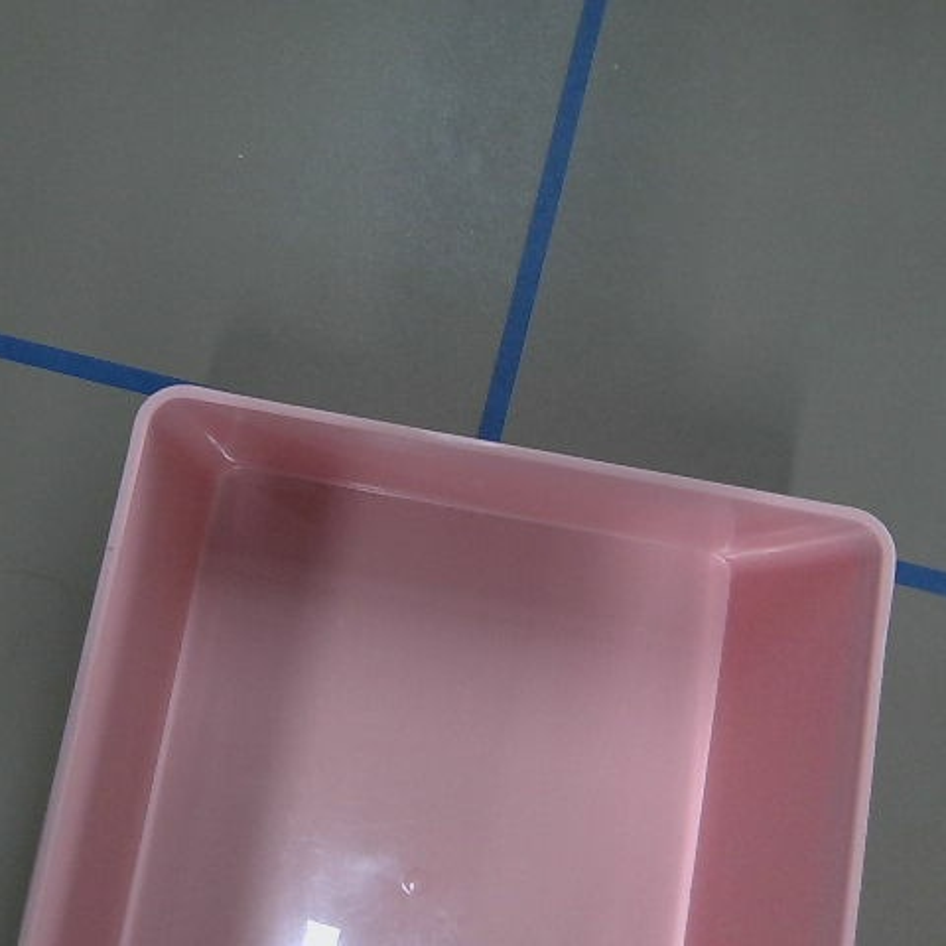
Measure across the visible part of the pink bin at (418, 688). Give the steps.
Actual size ≈ 24.4 cm
Edge pixels: (81, 663), (870, 761)
Size in pixels = √((870 − 81)² + (761 − 663)²) = 795 px
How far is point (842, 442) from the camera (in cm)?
39.8
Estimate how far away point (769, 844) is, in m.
0.32
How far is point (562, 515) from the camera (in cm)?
36.8
